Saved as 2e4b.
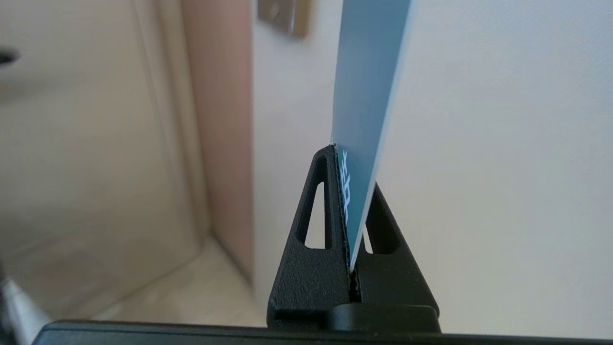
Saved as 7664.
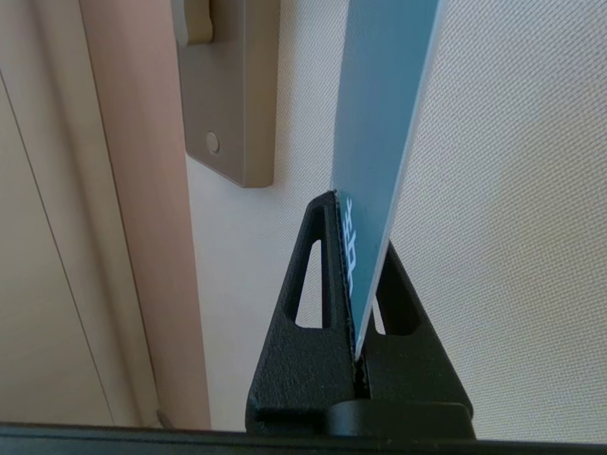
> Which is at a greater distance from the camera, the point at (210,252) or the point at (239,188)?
point at (210,252)
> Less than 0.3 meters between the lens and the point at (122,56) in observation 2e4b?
no
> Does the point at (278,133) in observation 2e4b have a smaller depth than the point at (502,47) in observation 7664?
no
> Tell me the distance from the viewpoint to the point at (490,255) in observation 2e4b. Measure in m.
0.301
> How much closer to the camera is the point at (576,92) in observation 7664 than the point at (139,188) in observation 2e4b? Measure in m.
0.647
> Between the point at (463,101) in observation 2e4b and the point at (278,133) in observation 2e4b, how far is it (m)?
0.297
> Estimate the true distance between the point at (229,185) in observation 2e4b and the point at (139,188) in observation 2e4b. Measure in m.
0.224
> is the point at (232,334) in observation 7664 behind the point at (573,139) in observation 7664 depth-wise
yes
